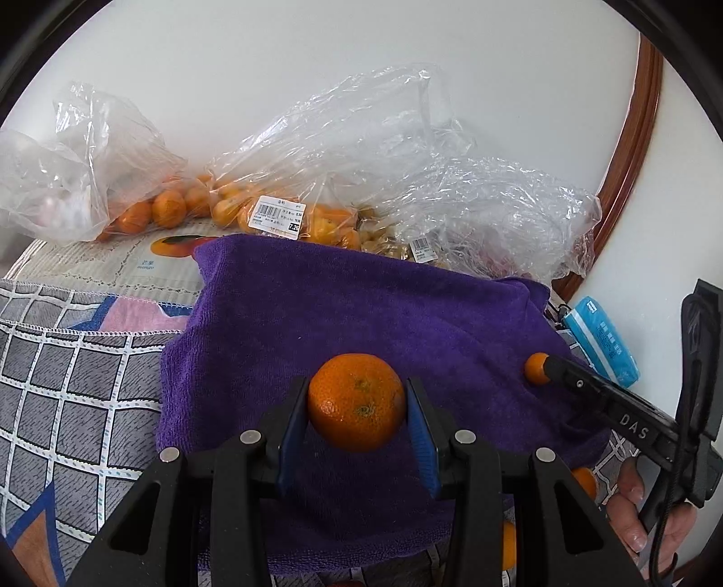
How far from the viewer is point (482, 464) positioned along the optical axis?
63 millimetres

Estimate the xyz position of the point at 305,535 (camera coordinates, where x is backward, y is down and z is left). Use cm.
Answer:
(-8.8, 9.3, 2.2)

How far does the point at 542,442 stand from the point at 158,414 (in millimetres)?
271

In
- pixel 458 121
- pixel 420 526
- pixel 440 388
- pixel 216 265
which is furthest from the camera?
pixel 458 121

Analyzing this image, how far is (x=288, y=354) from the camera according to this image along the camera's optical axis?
16.9 cm

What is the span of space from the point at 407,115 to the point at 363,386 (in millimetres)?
280

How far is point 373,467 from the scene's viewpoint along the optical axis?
0.435 ft

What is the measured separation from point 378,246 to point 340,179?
0.278ft

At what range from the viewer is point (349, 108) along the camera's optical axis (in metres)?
0.23

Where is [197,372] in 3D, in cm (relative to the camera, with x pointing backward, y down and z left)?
(-10.7, 2.6, 7.1)

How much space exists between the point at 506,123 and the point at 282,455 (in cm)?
48.4

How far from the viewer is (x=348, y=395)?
10.0 centimetres

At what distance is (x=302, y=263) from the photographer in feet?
0.68

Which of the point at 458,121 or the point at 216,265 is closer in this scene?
the point at 216,265

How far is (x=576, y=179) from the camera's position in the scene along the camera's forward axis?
0.39 metres

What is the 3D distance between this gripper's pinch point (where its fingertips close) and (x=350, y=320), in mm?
87

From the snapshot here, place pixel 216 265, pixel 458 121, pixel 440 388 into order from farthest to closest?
pixel 458 121, pixel 440 388, pixel 216 265

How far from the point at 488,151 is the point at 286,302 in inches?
15.00

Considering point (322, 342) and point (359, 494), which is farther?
point (322, 342)

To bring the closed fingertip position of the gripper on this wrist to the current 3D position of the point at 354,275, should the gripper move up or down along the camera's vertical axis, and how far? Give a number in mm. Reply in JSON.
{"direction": "up", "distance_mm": 67}

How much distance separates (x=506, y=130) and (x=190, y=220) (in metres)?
0.46

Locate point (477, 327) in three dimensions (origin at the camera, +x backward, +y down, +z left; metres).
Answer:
(-0.262, 0.014, -0.121)

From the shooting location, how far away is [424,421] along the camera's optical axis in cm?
8.7

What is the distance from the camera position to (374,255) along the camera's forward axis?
235 millimetres

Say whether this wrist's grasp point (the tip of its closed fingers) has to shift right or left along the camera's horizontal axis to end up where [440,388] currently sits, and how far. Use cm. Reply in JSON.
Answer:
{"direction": "right", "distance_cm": 6.1}

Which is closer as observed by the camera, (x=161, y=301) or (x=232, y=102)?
(x=161, y=301)

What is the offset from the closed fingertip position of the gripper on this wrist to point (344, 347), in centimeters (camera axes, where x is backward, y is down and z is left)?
(-5.9, -1.2, 0.9)
